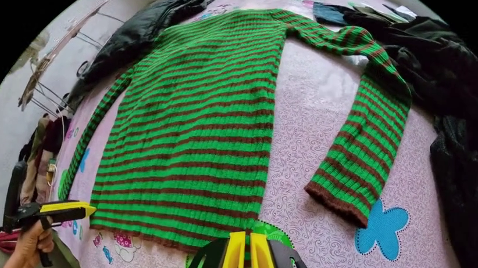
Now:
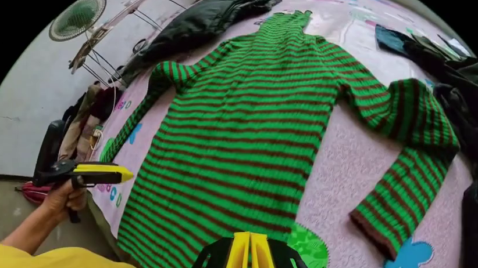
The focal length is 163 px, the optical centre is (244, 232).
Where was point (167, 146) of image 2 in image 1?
[115, 166]
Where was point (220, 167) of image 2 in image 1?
[165, 176]
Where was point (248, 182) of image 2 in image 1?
[193, 186]
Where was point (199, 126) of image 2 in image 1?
[141, 138]
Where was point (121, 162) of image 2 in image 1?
[76, 193]
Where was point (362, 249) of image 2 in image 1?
[328, 230]
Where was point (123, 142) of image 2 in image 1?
[76, 170]
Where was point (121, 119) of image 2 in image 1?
[71, 147]
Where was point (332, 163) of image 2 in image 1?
[279, 146]
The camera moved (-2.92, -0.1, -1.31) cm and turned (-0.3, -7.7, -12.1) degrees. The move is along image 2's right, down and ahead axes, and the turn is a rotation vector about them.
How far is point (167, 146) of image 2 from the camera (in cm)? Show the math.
Match in image 1: (115, 166)
Lens distortion: too large to triangulate
Estimated depth ~ 28.8 cm
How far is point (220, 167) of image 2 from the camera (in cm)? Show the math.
Match in image 1: (165, 176)
Lens distortion: too large to triangulate
Estimated depth ~ 23.8 cm
